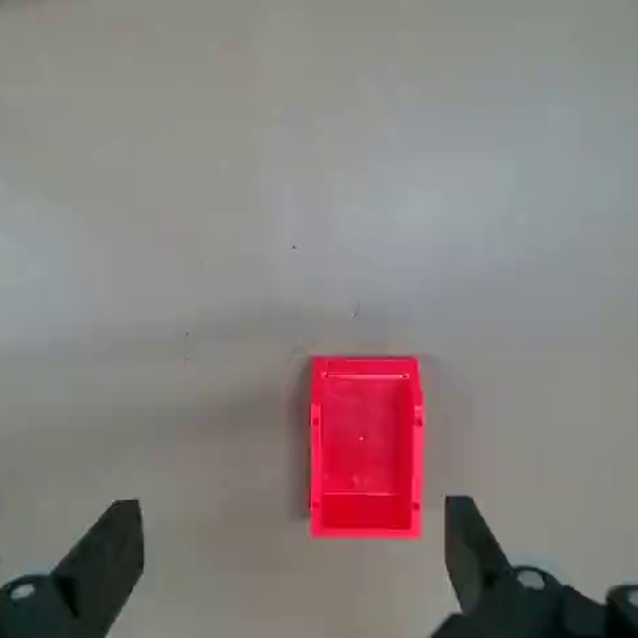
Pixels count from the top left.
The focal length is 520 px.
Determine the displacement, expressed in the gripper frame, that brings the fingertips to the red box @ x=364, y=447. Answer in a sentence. In the end effector's own frame, reaching the red box @ x=364, y=447 takes a move of 0.051 metres right, 0.136 metres down and 0.412 metres forward.
